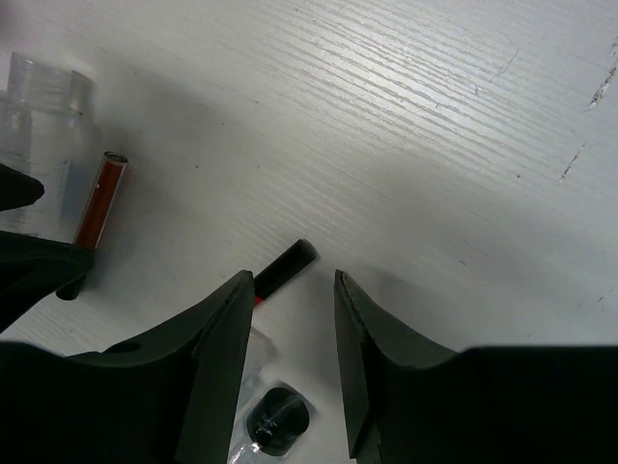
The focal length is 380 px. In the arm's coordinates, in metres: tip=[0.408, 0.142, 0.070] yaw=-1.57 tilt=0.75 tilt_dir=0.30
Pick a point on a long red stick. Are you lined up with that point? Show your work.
Long red stick: pixel (286, 267)
Spot straight below the gripper: (324, 251)
Offset right in the image: about -0.019 m
Offset up in the image: about -0.009 m
Image right, in the arm's axes = (cos(yaw), sin(yaw)) = (cos(-1.57), sin(-1.57)) = (0.001, -1.000)
Image up, in the arm's axes = (-sin(yaw), cos(yaw)) = (1.000, 0.001)
Move = offset right * image right + offset up * image up = -0.019 * (0.001, -1.000) + (-0.009) * (1.000, 0.001) = (-0.009, 0.019) m
New position = tip + move = (0.408, 0.142) + (-0.009, 0.019) = (0.399, 0.161) m
Length of the move = sqrt((-0.009)^2 + 0.019^2) = 0.021 m
Lined up (within 0.02 m)? 0.021 >= 0.02, so no
